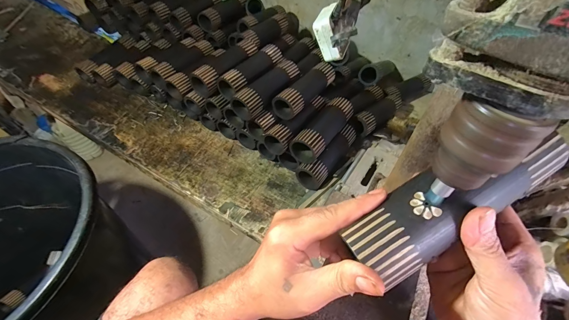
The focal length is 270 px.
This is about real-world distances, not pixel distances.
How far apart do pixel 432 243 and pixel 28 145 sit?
0.812 m

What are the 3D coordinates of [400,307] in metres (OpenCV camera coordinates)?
(0.117, 0.149, 0.266)

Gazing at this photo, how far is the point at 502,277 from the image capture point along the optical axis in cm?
17.8

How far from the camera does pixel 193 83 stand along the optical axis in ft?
1.872

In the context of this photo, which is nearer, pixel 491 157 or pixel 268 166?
pixel 491 157

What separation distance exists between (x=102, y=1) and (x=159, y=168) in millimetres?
643

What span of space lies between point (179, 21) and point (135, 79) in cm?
21.1

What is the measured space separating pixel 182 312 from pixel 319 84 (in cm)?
49.0

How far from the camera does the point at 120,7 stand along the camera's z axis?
76.7cm

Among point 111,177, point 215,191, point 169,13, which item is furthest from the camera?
point 111,177

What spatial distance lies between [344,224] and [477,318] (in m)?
0.115

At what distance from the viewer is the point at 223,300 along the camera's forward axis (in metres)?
0.236

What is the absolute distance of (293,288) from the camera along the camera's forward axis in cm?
20.3

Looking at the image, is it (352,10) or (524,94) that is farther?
(352,10)

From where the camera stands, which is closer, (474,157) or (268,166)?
(474,157)

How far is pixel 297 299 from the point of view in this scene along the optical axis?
0.198 meters

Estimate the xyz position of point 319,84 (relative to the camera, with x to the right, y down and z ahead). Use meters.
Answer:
(0.078, -0.167, 0.588)

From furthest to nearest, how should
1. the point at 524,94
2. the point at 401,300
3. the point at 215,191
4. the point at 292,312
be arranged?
1. the point at 215,191
2. the point at 401,300
3. the point at 292,312
4. the point at 524,94

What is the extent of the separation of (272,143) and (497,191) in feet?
1.345

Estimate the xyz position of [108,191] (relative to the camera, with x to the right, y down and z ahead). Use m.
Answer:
(-0.738, 0.131, 1.126)

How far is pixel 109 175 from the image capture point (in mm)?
1154

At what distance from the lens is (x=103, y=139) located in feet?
2.046

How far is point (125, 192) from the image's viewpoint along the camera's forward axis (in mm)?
1130
